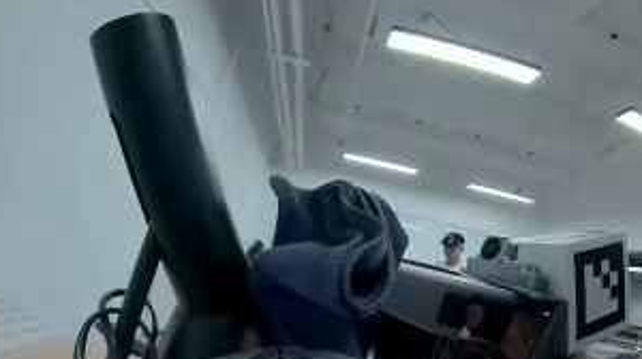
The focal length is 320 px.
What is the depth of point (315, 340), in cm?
16.0
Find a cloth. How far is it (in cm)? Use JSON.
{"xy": [324, 283], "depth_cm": 13.8}
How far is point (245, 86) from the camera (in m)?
3.331
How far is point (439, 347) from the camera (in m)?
0.194
